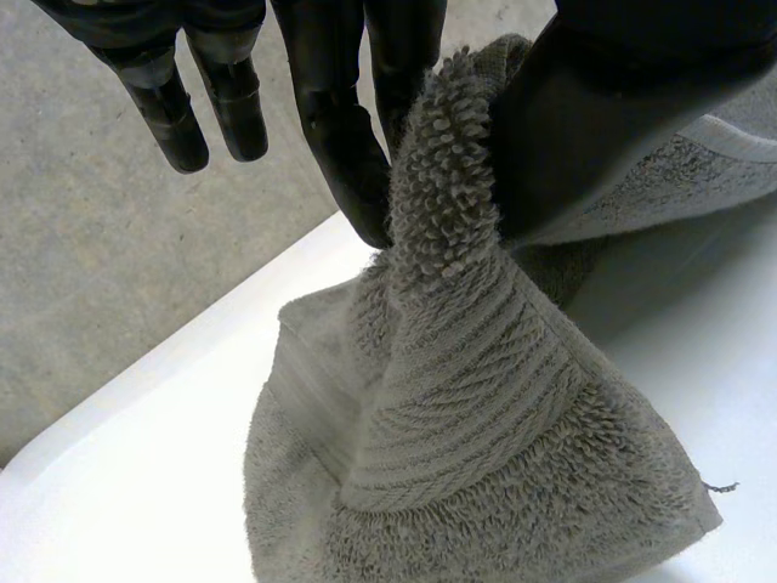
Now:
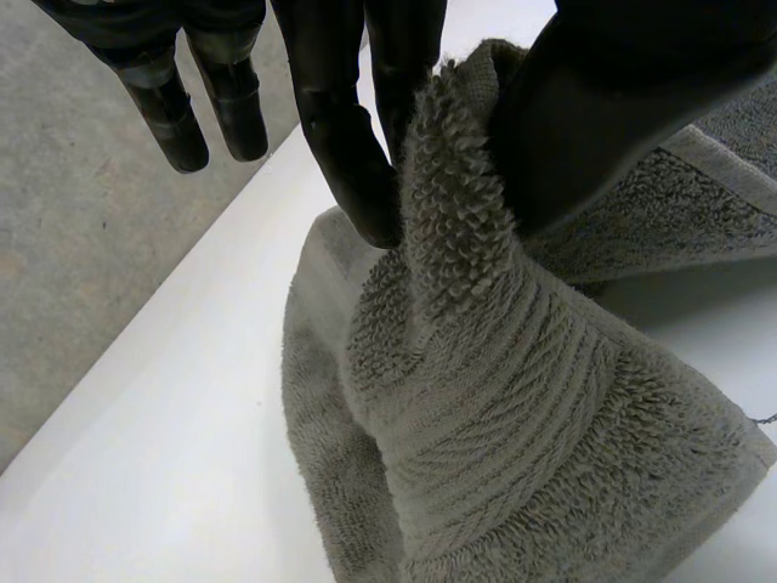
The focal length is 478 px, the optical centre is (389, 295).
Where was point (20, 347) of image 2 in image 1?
[79, 329]
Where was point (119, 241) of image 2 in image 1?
[190, 254]
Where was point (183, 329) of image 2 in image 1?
[222, 345]
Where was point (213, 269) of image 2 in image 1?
[264, 296]
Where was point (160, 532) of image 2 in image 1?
[141, 530]
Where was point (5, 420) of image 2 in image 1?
[47, 393]
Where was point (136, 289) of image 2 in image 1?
[192, 301]
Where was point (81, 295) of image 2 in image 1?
[144, 295]
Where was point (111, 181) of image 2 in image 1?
[197, 200]
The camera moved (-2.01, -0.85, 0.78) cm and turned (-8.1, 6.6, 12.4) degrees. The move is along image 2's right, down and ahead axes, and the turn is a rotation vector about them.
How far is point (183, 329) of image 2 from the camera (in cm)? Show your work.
Match in image 1: (222, 345)
Lens distortion: small
Corrected for the turn = (222, 345) rotated by (8.1, -6.6, -12.4) degrees = (168, 320)
Disparity in x = 168 − 183 = -15 px
Pixels from centre = 168 − 389 = -221 px
Depth = (focal length × move right − pixels from centre × move ahead) / disparity = (478 × (-2.01) − (-221) × 0.78) / (-15) = (-960.78 − (-172.38)) / (-15) = -788.4 / (-15) = 52.6 cm
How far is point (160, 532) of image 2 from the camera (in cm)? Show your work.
Match in image 1: (141, 530)
Lens distortion: small
Corrected for the turn = (141, 530) rotated by (8.1, -6.6, -12.4) degrees = (137, 515)
Disparity in x = 137 − 160 = -23 px
Pixels from centre = 137 − 389 = -252 px
Depth = (focal length × move right − pixels from centre × move ahead) / disparity = (478 × (-2.01) − (-252) × 0.78) / (-23) = (-960.78 − (-196.56)) / (-23) = -764.22 / (-23) = 33.2 cm
